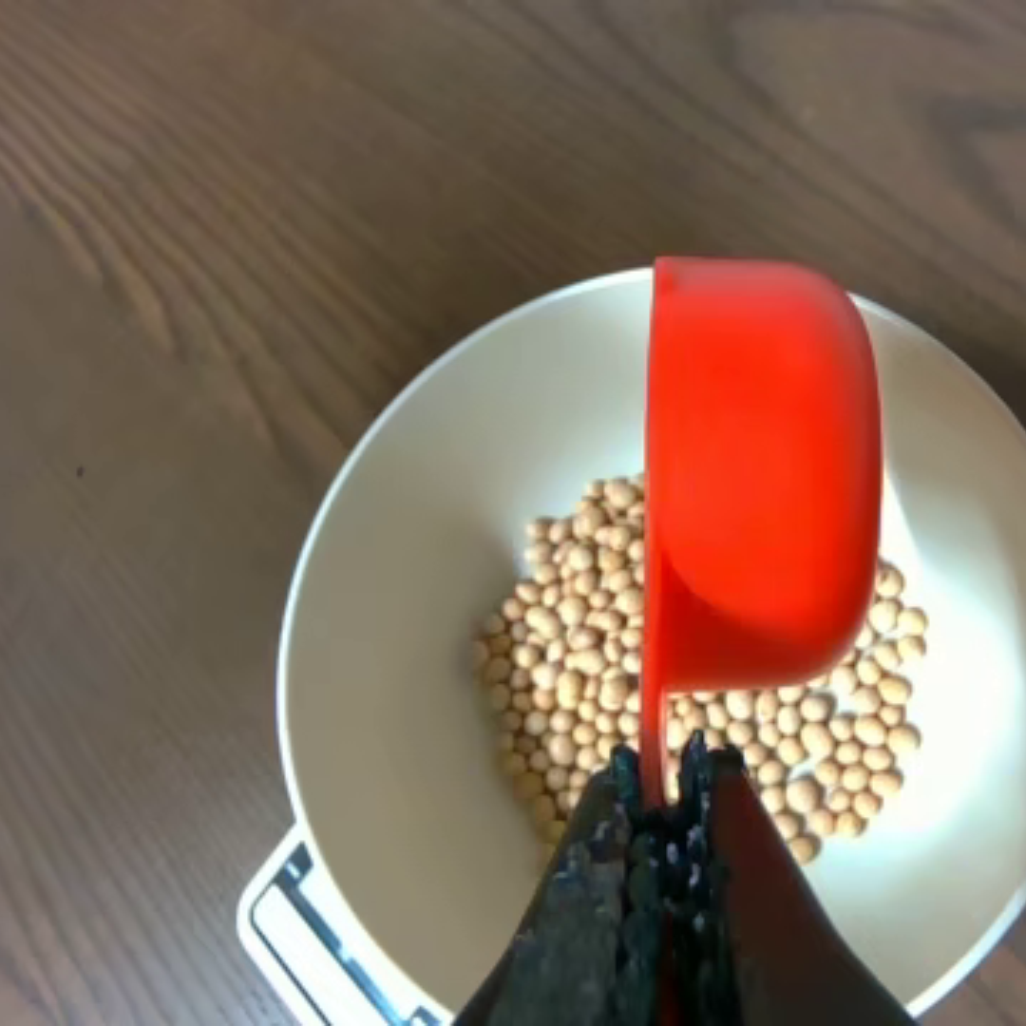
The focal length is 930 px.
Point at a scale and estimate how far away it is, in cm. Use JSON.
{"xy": [297, 930], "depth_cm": 26.9}
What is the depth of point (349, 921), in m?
0.180
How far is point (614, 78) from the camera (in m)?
0.377
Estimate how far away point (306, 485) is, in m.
0.342
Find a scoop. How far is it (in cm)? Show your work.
Pixel: (759, 417)
Endpoints: (647, 530), (875, 533)
Size in the image = sqrt((875 - 647)^2 + (533 - 530)^2) = 228 px
Real size ≈ 2.4 cm
Distance = focal length * real size / size in the image = 930 * 2.4 / 228 = 9.8 cm
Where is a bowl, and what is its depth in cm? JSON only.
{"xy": [514, 423], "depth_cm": 24.1}
